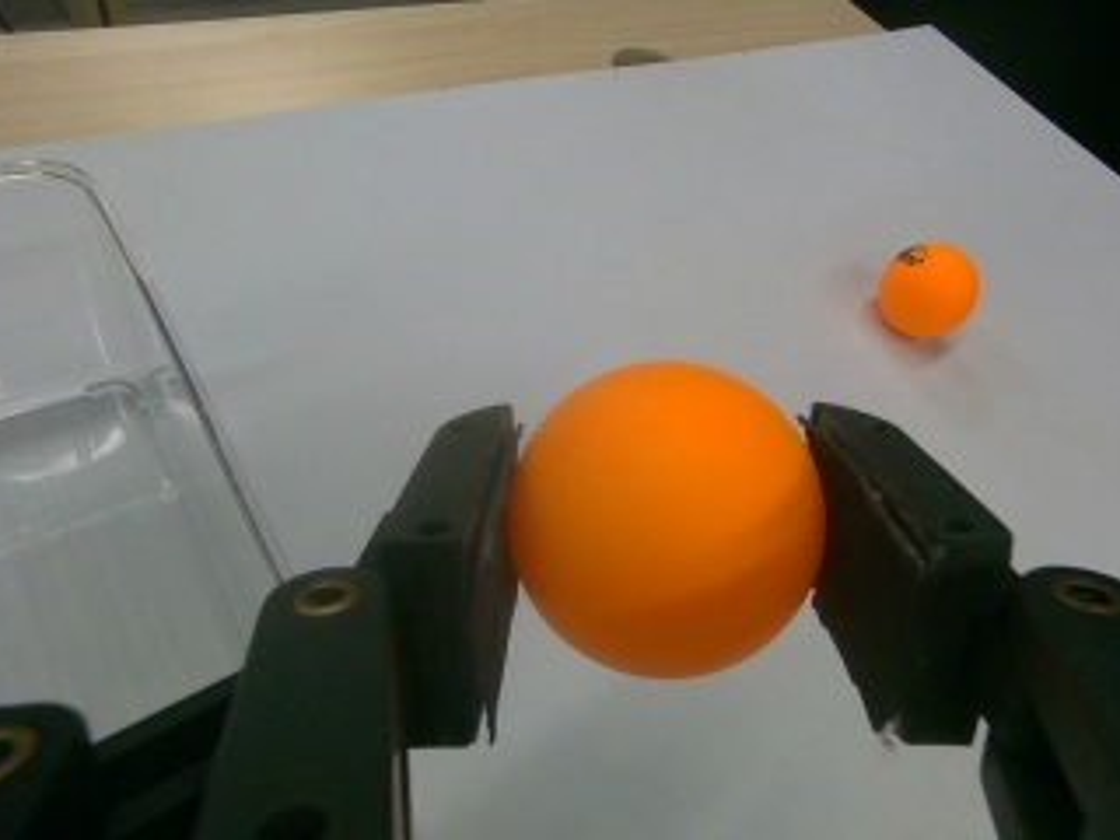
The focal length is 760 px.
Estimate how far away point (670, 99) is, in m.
0.394
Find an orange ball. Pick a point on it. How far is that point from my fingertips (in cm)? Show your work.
Where the fingertips would meet: pixel (653, 470), depth ≈ 11.4 cm
Orange ball: pixel (666, 498), depth ≈ 7.5 cm
Forward = object depth − fingertip depth = 7.5 − 11.4 = -3.9 cm
Right of the fingertips ≈ -0.2 cm
Down from the fingertips ≈ 0.0 cm
Total distance = √(forward² + right² + down²) = √((-3.9)² + (-0.2)² + 0.0²) = 3.9 cm
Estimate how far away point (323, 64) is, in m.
0.368
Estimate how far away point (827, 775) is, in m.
0.214
